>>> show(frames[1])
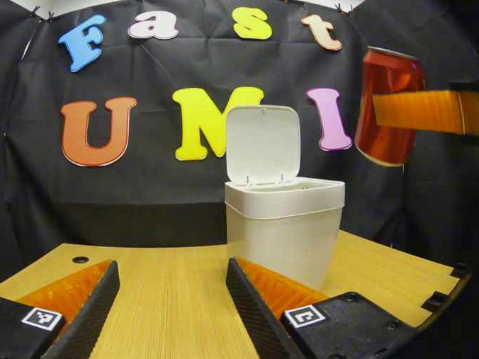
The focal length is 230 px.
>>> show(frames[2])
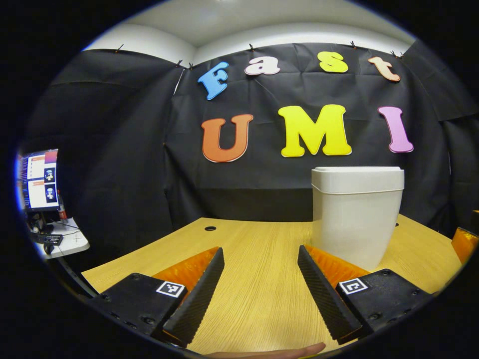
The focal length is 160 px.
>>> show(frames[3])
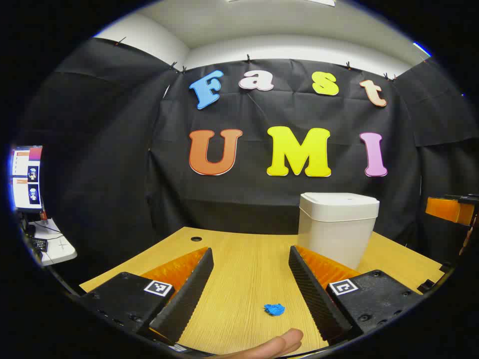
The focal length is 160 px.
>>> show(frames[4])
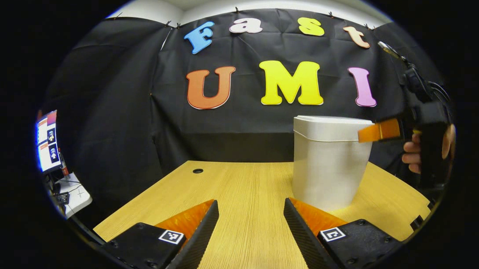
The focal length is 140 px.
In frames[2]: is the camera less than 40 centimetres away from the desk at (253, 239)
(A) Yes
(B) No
(B) No

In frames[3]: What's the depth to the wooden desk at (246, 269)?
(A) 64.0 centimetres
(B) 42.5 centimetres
(B) 42.5 centimetres

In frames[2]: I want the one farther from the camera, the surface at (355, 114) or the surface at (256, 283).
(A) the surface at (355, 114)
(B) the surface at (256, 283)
(A) the surface at (355, 114)

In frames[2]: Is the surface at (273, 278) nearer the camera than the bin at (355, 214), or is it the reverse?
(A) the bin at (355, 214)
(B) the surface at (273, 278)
(A) the bin at (355, 214)

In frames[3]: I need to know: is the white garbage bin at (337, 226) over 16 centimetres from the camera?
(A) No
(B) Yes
(B) Yes

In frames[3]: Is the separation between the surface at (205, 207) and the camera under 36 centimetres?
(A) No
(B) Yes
(A) No

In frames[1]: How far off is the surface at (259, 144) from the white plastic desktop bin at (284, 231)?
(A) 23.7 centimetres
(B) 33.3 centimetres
(A) 23.7 centimetres

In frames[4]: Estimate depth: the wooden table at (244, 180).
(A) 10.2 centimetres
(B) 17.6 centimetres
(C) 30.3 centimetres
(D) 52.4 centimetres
(D) 52.4 centimetres

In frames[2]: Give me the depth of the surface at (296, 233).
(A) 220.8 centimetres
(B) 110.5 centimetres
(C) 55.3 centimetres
(C) 55.3 centimetres

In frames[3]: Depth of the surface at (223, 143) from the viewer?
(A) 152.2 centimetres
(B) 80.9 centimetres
(B) 80.9 centimetres

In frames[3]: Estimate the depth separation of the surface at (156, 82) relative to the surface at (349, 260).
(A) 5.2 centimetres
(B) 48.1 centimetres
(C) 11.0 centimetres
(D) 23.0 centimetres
(B) 48.1 centimetres

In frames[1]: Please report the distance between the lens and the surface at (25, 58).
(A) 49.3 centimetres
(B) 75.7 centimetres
(A) 49.3 centimetres

